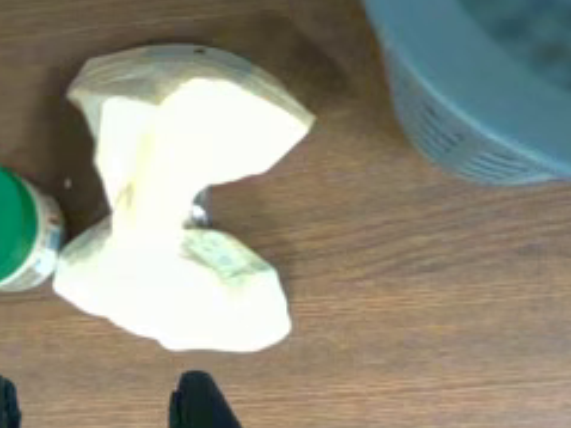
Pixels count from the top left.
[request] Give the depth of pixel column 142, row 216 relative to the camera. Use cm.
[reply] 39.2
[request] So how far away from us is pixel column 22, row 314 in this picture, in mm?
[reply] 457
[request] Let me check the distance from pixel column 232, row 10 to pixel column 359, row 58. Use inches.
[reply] 3.3
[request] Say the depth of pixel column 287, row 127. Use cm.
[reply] 42.5
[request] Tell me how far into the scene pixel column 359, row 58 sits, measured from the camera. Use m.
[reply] 0.474
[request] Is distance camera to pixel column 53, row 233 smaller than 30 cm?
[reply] No
